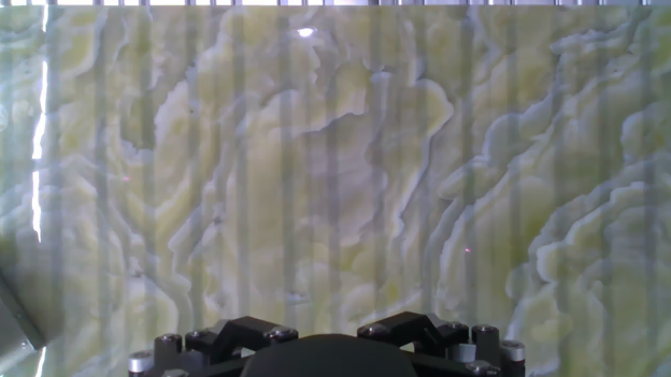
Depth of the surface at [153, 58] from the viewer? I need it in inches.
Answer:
16.6
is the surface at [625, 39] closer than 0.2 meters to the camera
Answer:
Nope.
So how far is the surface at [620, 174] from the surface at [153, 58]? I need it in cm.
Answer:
42.2
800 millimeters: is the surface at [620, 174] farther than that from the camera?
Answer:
Nope.
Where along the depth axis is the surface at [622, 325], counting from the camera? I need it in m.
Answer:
0.431
